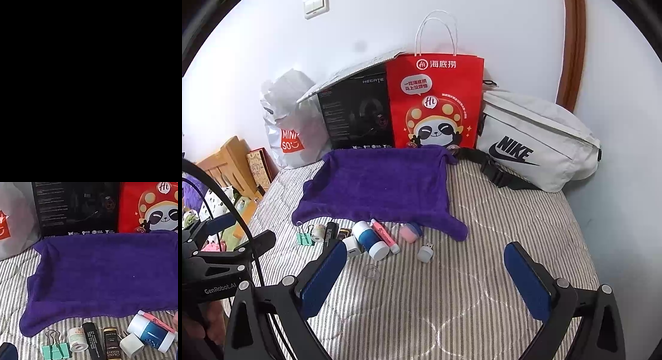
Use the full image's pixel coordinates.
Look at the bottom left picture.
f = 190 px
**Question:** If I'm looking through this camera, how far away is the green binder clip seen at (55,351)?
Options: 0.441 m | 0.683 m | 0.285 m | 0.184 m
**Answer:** 0.285 m

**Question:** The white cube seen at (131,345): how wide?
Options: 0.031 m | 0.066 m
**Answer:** 0.031 m

